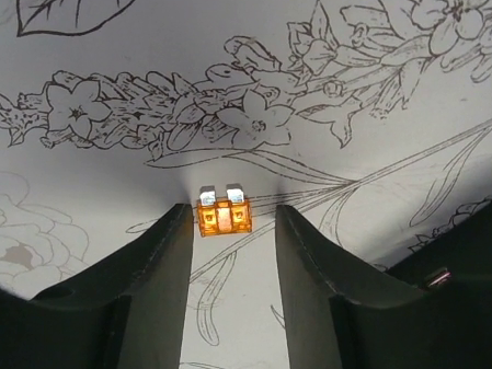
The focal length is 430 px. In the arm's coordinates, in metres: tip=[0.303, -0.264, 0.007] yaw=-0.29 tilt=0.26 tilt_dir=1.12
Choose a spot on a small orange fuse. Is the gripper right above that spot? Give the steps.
Small orange fuse: at (222, 216)
Going straight down, the gripper lands at: (219, 211)
Offset right in the picture ≈ 0.001 m
Offset up in the picture ≈ 0.000 m
Picture right, in the arm's axes = (cos(yaw), sin(yaw)) = (cos(-0.29), sin(-0.29)) = (0.958, -0.286)
Picture up, in the arm's axes = (-sin(yaw), cos(yaw)) = (0.286, 0.958)
Move = offset right · picture right + offset up · picture up = 0.001 · (0.958, -0.286) + 0.000 · (0.286, 0.958) = (0.001, 0.000) m
New position = tip + move = (0.303, -0.264) + (0.001, 0.000) = (0.304, -0.264) m
Length of the move = √(0.001² + 0.000²) = 0.001 m
Lined up (within 0.02 m)? 0.001 < 0.02, so yes
